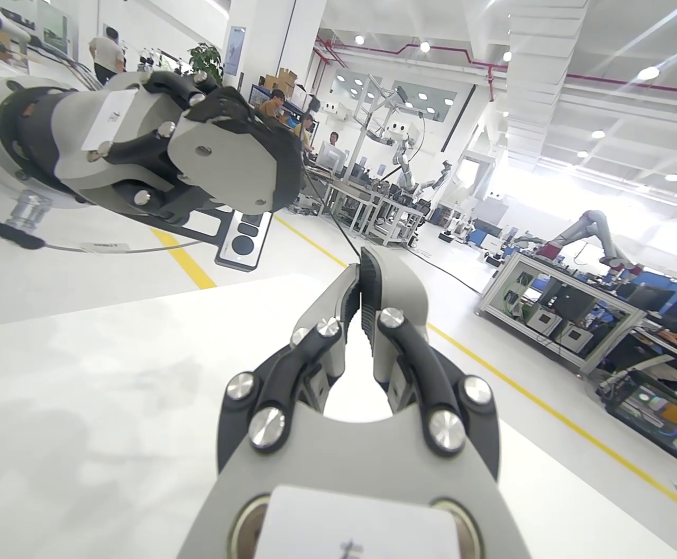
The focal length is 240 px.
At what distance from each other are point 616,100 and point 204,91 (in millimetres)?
6649

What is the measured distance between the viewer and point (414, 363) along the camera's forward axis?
0.071m

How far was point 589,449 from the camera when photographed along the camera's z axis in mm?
1581

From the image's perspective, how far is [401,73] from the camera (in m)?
6.038

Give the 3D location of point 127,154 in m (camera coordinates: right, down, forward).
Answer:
(-0.105, -0.049, 0.107)

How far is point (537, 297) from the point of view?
9.810 ft

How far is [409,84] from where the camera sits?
6073mm

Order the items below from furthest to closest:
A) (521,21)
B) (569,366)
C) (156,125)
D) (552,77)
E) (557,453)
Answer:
(552,77)
(521,21)
(569,366)
(557,453)
(156,125)

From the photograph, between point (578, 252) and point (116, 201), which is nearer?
point (116, 201)

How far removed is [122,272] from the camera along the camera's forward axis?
1337mm

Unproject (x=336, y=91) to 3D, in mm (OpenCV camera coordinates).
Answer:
(-622, -4623, 6398)

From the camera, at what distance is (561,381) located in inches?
90.87

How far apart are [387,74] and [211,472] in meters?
7.800

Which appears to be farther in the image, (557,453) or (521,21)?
(521,21)

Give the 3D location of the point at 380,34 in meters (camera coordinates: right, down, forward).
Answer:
(0.484, -5.227, 5.435)

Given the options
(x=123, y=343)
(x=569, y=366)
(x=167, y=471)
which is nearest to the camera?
(x=167, y=471)

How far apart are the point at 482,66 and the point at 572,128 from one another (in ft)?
7.751

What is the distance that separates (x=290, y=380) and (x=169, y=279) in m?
1.784

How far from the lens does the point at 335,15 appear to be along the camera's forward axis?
515.3 cm

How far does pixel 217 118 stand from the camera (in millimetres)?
93

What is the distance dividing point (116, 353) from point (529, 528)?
0.587 metres

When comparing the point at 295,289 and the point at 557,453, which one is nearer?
the point at 295,289

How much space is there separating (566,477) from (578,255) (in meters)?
3.878
